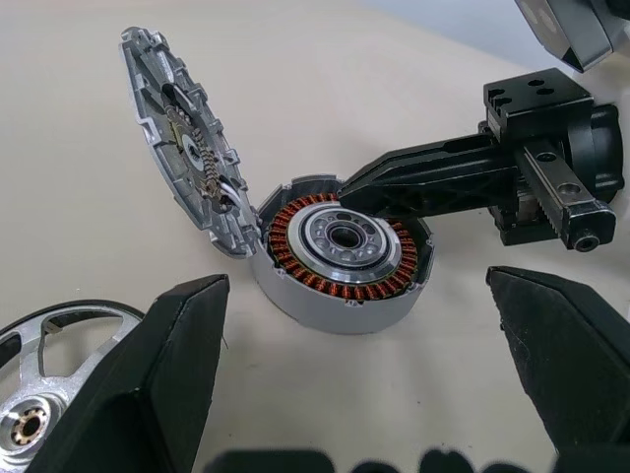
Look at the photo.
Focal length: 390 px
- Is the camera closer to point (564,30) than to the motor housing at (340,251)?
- yes
